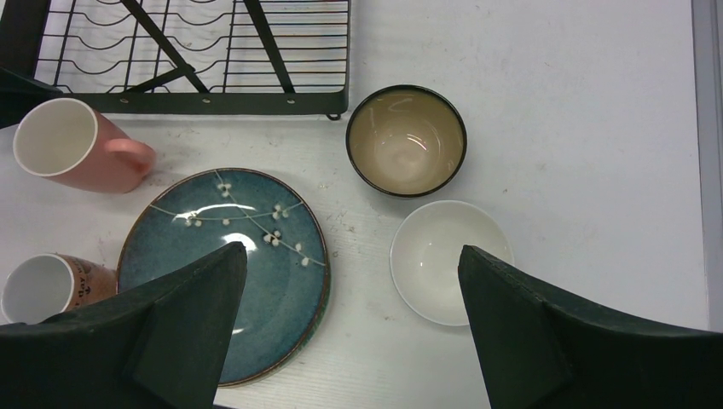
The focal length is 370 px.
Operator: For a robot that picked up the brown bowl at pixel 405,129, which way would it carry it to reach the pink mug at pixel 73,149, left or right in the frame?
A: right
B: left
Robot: B
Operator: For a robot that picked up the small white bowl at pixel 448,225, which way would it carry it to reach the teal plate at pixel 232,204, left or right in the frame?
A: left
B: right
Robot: A
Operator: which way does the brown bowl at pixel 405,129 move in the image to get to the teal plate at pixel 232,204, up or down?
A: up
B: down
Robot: B
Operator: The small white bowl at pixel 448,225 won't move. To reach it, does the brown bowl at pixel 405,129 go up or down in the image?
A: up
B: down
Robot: B
